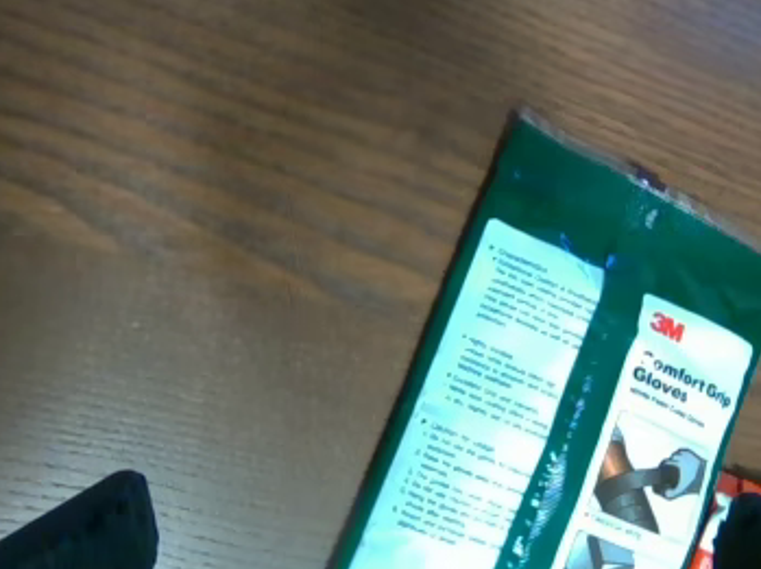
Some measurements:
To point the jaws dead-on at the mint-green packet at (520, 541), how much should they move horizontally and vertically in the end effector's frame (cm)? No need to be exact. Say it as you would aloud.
three centimetres to the right, then thirteen centimetres down
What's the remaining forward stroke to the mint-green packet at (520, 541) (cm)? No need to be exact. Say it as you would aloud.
twelve centimetres
